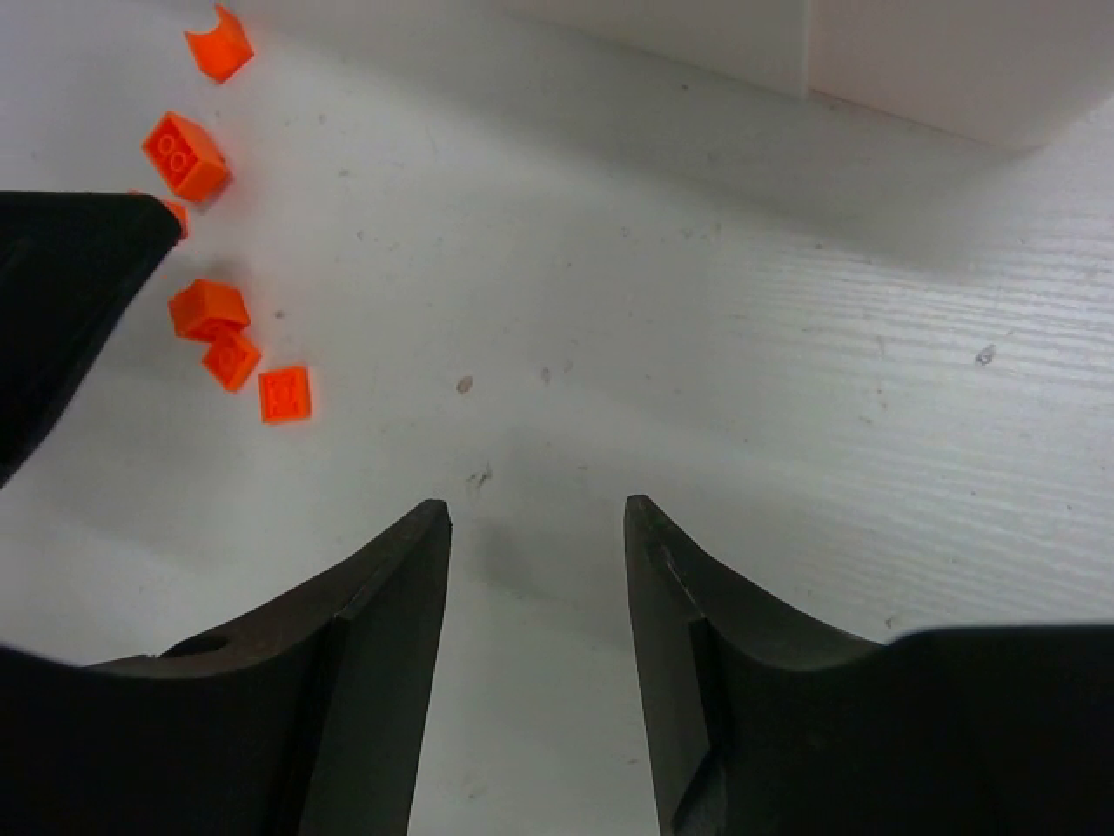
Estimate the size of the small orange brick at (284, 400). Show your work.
Real size: about 1.6 cm
Opposite edges: (281, 369), (287, 420)
Size in pixels = sqrt((287 - 281)^2 + (420 - 369)^2) = 51 px
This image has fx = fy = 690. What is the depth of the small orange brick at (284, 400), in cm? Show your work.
Distance from the camera = focal length * real size / size in pixels = 690 * 1.6 / 51 = 21.6 cm
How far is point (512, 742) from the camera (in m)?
0.189
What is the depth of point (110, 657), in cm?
24.0
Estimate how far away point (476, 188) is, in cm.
19.5
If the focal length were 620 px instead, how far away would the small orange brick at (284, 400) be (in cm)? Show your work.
Distance from the camera = focal length * real size / size in pixels = 620 * 1.6 / 51 = 19.5 cm
